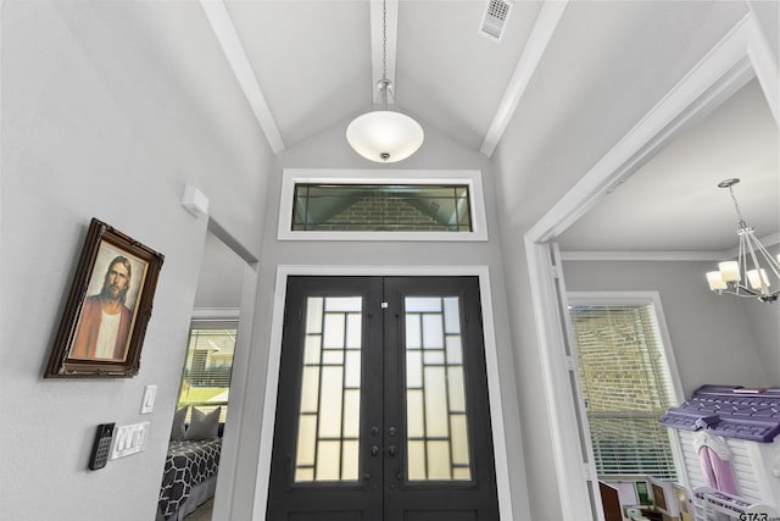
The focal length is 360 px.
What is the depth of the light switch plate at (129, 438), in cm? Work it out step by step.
Endpoints: (110, 459), (149, 422)
Actual span ≈ 21.3 cm
Apparent span = √((149 − 110)² + (459 − 422)²) = 54 px
Depth = focal length × actual span / apparent span = 360 × 21.3 / 54 = 142.0 cm
